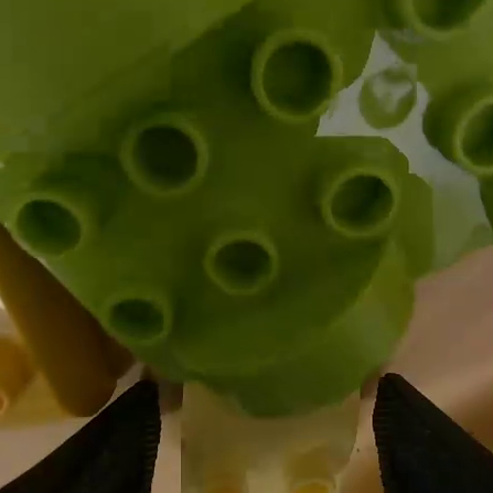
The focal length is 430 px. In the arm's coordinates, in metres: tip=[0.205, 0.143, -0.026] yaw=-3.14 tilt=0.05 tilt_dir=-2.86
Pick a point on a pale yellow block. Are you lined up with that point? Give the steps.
Pale yellow block: at (269, 438)
Going straight down, the gripper lands at: (269, 400)
Error right in the picture ≈ -0.001 m
Error up in the picture ≈ 0.000 m
Picture right, in the arm's axes = (cos(yaw), sin(yaw)) = (cos(-3.14), sin(-3.14)) = (-1.000, -0.002)
Picture up, in the arm's axes = (-sin(yaw), cos(yaw)) = (0.002, -1.000)
Move = error right × picture right + error up × picture up = -0.001 × (-1.000, -0.002) + 0.000 × (0.002, -1.000) = (0.001, 0.000) m
Target = tip + move = (0.205, 0.143) + (0.001, 0.000) = (0.206, 0.143) m
Length of the move = √(0.001² + 0.000²) = 0.001 m
Lined up (within 0.02 m)? 0.001 < 0.02, so yes
